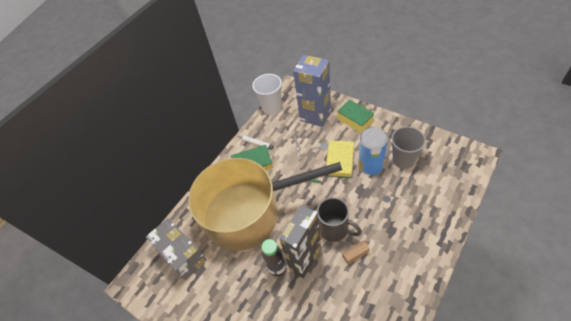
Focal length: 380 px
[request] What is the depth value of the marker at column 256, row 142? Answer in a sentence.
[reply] The camera sees the marker at column 256, row 142 at a depth of 1103 millimetres.
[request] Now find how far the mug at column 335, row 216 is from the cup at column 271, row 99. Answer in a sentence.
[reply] The real-world distance between the cup at column 271, row 99 and the mug at column 335, row 216 is approximately 388 millimetres.
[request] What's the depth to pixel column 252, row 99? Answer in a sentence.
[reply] Pixel column 252, row 99 appears at a camera distance of 2538 millimetres.
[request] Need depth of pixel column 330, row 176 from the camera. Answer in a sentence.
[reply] The camera is separated from pixel column 330, row 176 by 1017 millimetres.
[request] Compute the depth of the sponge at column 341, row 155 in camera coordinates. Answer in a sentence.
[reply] The distance between the lens and the sponge at column 341, row 155 is 1025 millimetres.
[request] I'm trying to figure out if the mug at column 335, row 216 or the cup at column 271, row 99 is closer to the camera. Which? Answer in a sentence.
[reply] Of the mug at column 335, row 216 and the cup at column 271, row 99, nearest the camera position is the mug.
